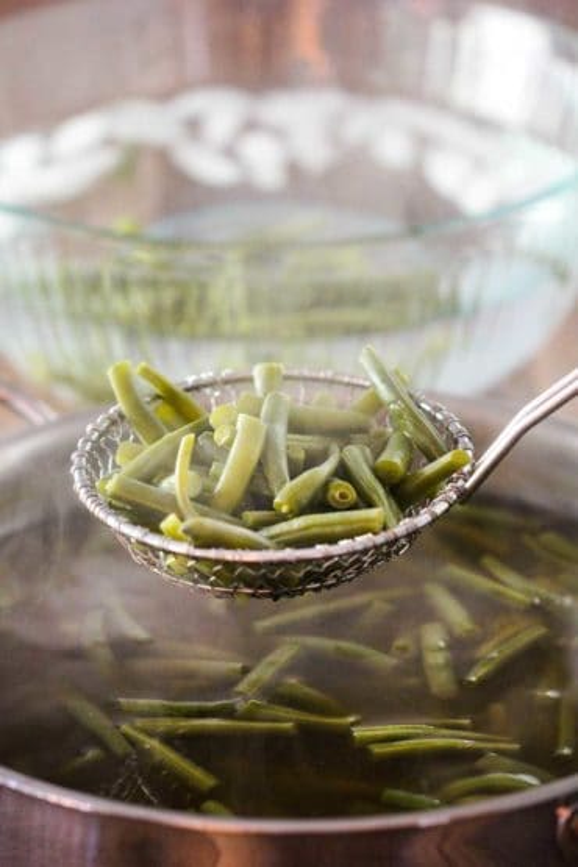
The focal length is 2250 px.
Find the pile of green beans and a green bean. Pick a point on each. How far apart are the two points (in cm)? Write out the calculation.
Pile of green beans: at (274, 460), depth ~ 73.8 cm
Green bean: at (210, 727), depth ~ 73.1 cm
Difference in the image plane ~ 8.9 cm
Depth difference = 73.8 - 73.1 = 0.7 cm
Distance = sqrt(difference in the image plane**2 + depth difference**2) = sqrt(8.9**2 + 0.7**2) = 8.9 cm
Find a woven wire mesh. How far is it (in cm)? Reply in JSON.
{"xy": [260, 563], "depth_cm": 71.7}
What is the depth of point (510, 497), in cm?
82.6
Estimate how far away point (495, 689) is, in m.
0.75
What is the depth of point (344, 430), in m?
0.77
